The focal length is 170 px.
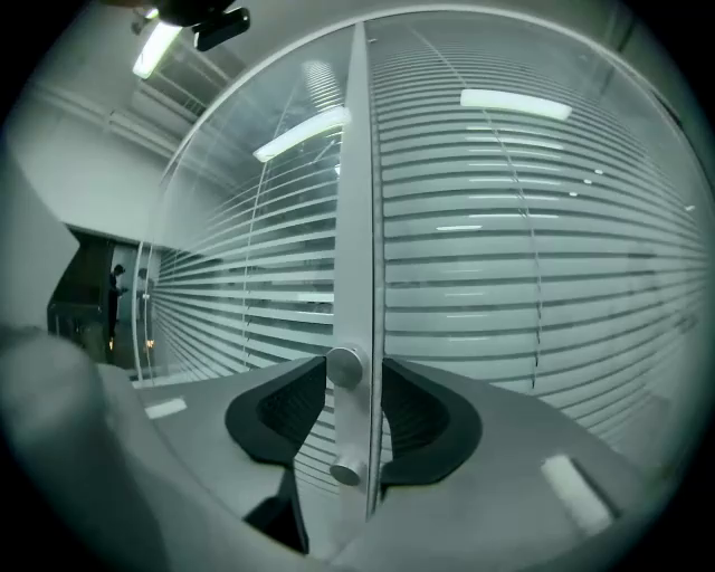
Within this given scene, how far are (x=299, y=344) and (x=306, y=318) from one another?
1.28 inches

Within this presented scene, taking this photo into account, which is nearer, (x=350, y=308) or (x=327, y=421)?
(x=350, y=308)

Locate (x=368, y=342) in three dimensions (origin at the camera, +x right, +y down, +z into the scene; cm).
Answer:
(0.7, 4.5, 12.0)

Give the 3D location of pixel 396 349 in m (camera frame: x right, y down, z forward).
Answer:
(0.035, 0.062, 0.149)

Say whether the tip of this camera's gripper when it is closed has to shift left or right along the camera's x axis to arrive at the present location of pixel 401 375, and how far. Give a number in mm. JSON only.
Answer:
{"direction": "right", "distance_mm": 28}

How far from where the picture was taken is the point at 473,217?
0.133 m

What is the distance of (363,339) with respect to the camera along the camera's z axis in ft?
0.400

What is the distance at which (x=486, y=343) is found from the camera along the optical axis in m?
0.122

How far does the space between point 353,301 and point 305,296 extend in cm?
8.0

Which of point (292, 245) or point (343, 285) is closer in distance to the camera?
point (343, 285)

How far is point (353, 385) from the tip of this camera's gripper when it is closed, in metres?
0.020

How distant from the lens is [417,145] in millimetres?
157

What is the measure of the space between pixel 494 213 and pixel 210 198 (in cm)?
54.1

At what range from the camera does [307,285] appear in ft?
0.608

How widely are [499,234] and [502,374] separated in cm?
12.8

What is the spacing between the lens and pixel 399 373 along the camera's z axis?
0.248 feet

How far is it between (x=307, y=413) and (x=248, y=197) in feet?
1.057

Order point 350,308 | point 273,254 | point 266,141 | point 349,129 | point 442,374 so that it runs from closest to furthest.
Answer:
1. point 442,374
2. point 350,308
3. point 349,129
4. point 273,254
5. point 266,141

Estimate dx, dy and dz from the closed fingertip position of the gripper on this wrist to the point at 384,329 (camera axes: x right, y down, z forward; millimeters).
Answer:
(32, -9, 48)

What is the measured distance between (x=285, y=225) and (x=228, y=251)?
0.137 metres

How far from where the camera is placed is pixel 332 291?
0.174 metres

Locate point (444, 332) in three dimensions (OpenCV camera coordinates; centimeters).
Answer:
(7.5, 4.4, 13.6)

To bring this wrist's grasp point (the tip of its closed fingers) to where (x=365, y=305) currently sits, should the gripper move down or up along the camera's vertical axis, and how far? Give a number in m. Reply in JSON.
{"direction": "up", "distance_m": 0.036}

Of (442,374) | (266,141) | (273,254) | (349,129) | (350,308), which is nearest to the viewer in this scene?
(442,374)

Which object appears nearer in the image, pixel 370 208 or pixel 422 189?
pixel 370 208

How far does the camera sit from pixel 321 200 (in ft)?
0.626

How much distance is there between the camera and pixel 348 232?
0.445ft
